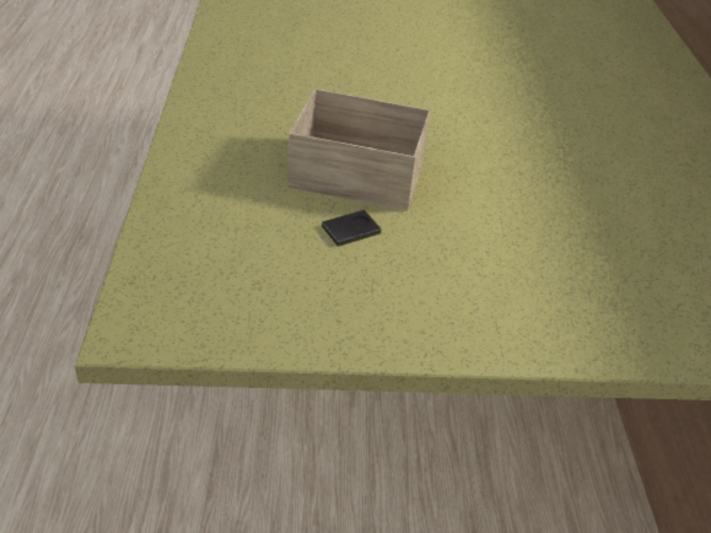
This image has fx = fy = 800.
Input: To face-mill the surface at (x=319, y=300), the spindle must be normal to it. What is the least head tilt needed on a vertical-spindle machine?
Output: 0°
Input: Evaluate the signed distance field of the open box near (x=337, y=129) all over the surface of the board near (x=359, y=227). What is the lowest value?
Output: 2.6 cm
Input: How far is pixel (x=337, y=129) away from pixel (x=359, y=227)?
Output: 20.9 cm
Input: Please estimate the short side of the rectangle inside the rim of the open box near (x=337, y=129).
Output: 12.3 cm
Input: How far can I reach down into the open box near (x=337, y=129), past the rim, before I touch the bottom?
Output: 8.5 cm
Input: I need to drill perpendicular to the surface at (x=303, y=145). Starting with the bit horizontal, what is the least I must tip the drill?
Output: 0°
